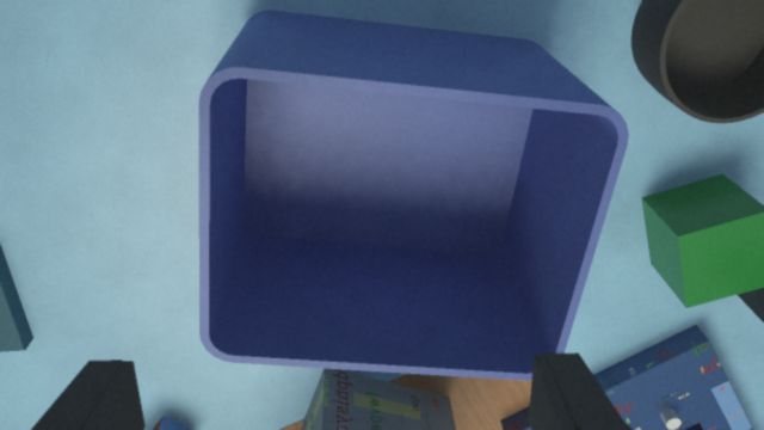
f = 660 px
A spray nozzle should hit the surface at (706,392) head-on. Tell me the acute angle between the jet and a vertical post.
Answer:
about 0 deg
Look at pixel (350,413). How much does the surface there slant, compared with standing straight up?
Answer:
about 0 deg
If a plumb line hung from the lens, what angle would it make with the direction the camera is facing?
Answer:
about 27 deg
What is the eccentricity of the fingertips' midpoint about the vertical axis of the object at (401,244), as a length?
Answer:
about 2.6 cm
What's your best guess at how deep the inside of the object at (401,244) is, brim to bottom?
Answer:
about 9.4 cm
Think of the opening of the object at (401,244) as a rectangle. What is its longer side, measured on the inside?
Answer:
about 13.3 cm
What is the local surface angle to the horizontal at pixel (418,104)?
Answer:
about 0 deg
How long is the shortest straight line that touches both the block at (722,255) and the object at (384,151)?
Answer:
about 6.4 cm
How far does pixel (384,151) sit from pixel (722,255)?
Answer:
about 16.5 cm
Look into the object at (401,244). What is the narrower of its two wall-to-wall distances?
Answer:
about 10.7 cm
